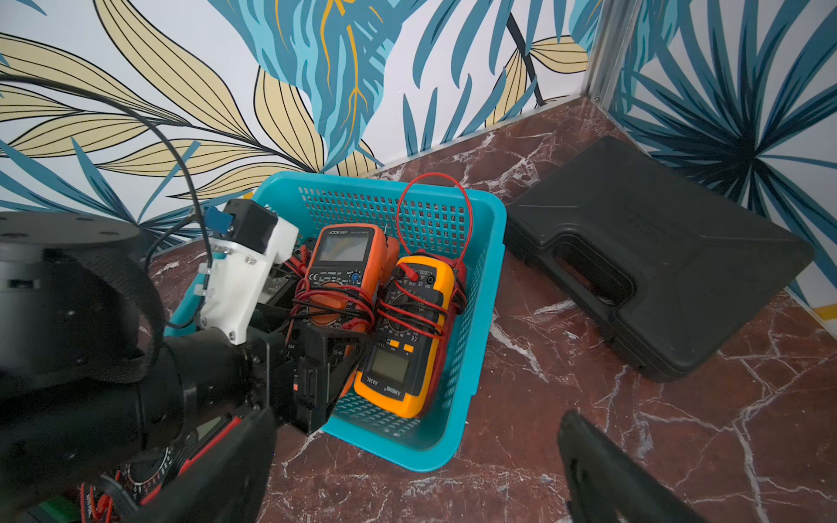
[request] How far does the hand need to go straight ahead to be even with the black tool case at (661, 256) (inches)?
[reply] About 8.2 inches.
[request] How far does the hand need to go straight ahead to be even with the teal basket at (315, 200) (inches)?
[reply] About 14.6 inches.
[request] Is the teal basket right of the gripper or left of it?
[reply] Left.
